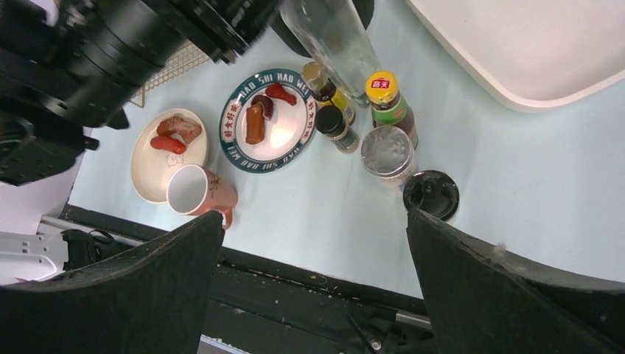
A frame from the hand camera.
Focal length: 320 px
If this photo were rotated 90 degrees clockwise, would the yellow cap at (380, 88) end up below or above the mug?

Below

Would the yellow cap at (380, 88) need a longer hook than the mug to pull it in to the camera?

No

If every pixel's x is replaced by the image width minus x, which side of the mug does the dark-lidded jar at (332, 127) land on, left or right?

Left

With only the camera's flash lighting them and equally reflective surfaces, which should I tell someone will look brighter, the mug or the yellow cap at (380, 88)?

The yellow cap

